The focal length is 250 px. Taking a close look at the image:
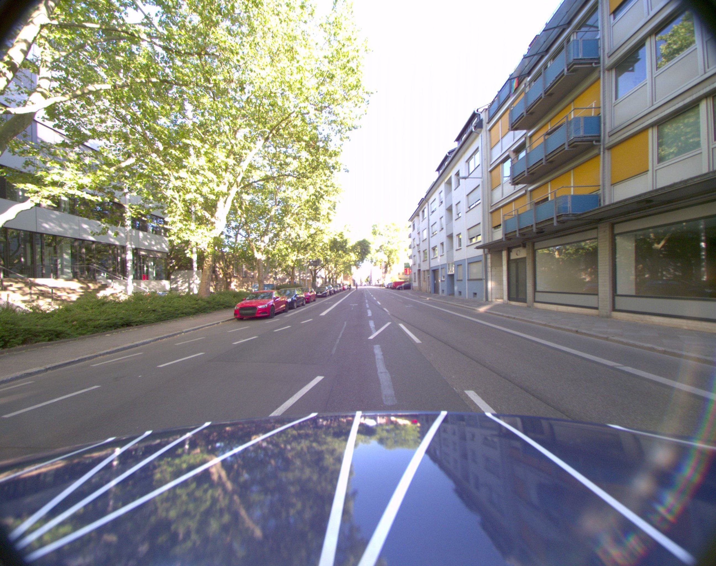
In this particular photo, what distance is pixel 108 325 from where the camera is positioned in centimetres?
861

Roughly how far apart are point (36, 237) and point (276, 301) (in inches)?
708

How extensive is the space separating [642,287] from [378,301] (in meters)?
15.9

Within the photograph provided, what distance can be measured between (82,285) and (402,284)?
4920 centimetres

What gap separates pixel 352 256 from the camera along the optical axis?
61083 mm

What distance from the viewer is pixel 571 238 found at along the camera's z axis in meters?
10.5

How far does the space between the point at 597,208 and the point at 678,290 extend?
900 centimetres

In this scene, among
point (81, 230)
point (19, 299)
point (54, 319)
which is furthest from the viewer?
point (81, 230)

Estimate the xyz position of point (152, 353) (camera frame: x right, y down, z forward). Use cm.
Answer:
(-569, 187, 692)

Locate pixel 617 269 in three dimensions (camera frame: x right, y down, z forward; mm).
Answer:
(8876, -545, 8651)

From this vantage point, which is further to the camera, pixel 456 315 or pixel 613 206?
pixel 456 315

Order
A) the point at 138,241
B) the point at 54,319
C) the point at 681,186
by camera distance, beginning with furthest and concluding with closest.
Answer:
the point at 138,241 > the point at 54,319 > the point at 681,186

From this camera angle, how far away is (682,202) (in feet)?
22.2

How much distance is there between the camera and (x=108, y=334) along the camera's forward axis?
861 cm

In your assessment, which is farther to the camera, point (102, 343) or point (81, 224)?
point (81, 224)

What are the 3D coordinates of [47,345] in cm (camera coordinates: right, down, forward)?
(-872, 168, 703)

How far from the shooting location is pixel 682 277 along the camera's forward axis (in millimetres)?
12670

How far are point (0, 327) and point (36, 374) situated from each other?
2415 mm

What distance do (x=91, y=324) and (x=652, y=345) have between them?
16.1 meters

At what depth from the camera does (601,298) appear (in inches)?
361

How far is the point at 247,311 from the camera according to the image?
464 inches

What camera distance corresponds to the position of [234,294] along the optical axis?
19.0 m

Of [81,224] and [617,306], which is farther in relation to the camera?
[81,224]
